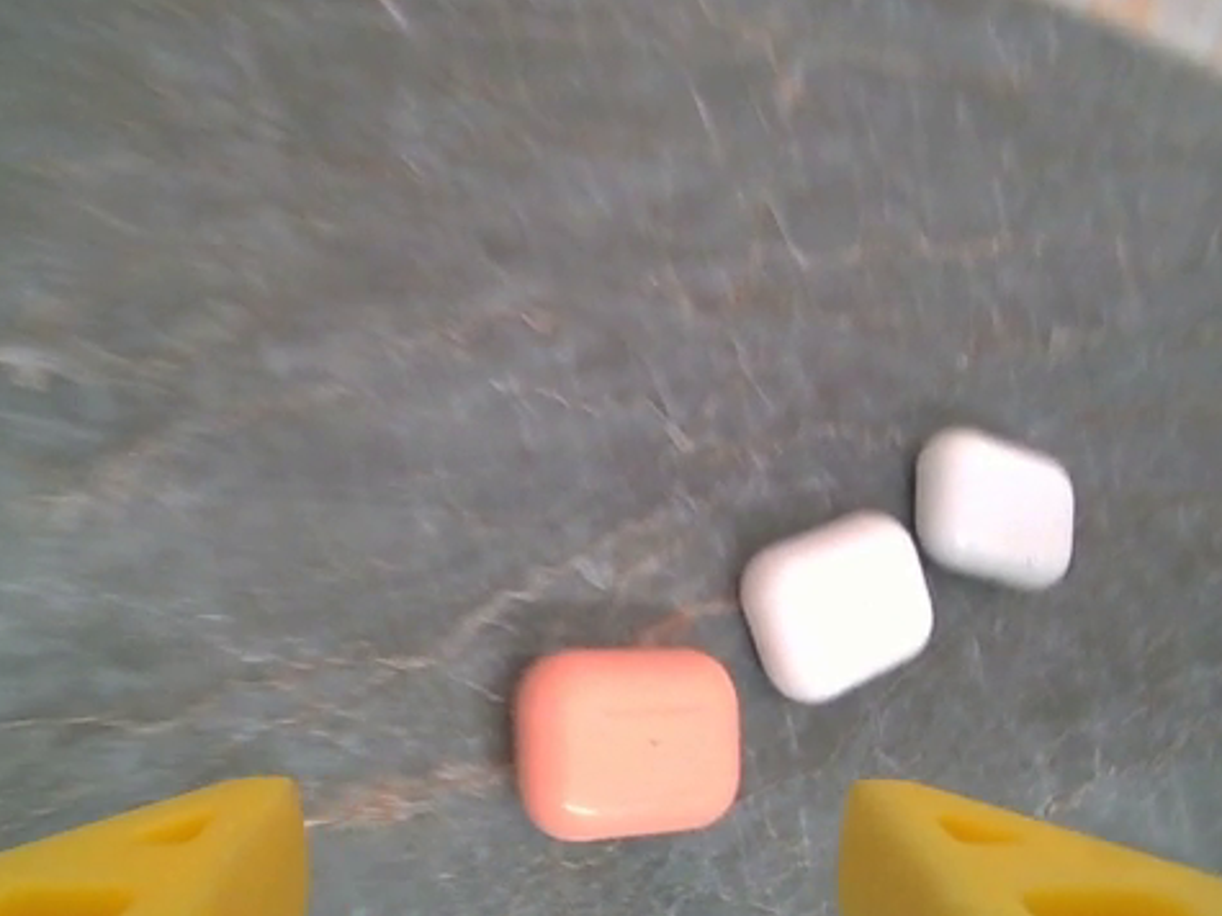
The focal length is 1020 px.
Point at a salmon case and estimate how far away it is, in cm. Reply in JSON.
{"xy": [629, 739], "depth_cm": 24.1}
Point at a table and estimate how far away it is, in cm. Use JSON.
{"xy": [137, 219], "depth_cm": 23.6}
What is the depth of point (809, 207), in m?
0.33
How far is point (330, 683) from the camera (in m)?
0.23
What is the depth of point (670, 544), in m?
0.28
